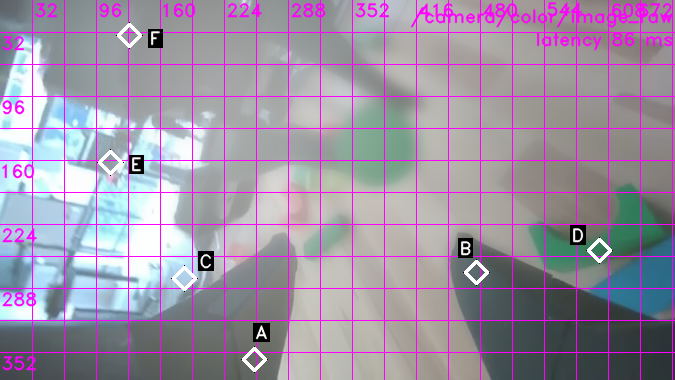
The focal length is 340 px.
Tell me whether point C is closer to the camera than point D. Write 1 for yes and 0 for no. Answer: 0
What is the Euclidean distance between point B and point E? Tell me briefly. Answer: Straight line: 164.2 in.
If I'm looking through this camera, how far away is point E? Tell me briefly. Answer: Roughly 136.9 in from the viewpoint.
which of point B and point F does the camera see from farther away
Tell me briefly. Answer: It would be point F.
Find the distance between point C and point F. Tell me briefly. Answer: Around 139.8 in.
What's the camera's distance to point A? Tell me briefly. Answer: Looks like 2.7 in.
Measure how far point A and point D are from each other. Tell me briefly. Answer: Straight line: 8.0 in.
